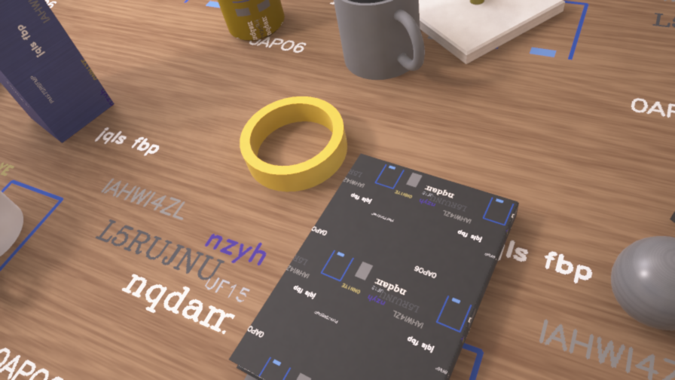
pixel column 622, row 179 / the mug at column 380, row 37 distance:
23.9 centimeters
lens-to-mug at column 380, row 37 distance:
48.5 centimeters
measured depth of pixel column 91, row 253:
44.9 centimeters
camera depth of pixel column 56, row 10:
71.4 centimeters
pixel column 56, row 10 → pixel column 215, row 133 length:
38.1 centimeters
measured depth of pixel column 490, row 114:
47.4 centimeters
pixel column 215, row 133 depth:
51.6 centimeters
pixel column 622, row 179 depth (from camera):
41.1 centimeters
